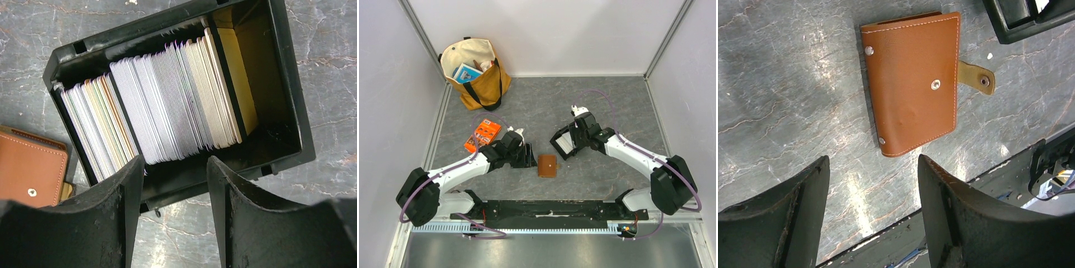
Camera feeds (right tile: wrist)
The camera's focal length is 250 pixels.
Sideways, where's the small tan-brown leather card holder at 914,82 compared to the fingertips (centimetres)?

right 3.2 centimetres

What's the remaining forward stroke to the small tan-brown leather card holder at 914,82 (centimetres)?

7.1 centimetres

